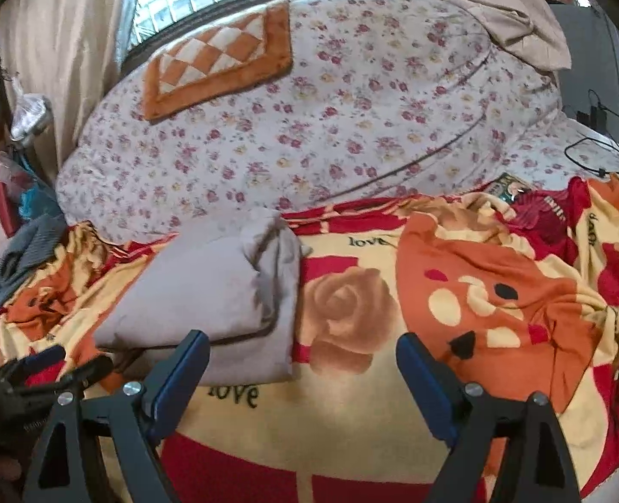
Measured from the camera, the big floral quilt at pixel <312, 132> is 48.4 cm away.
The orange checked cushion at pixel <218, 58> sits 45.6 cm from the camera.
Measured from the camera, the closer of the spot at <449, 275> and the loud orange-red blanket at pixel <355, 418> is the loud orange-red blanket at pixel <355, 418>.
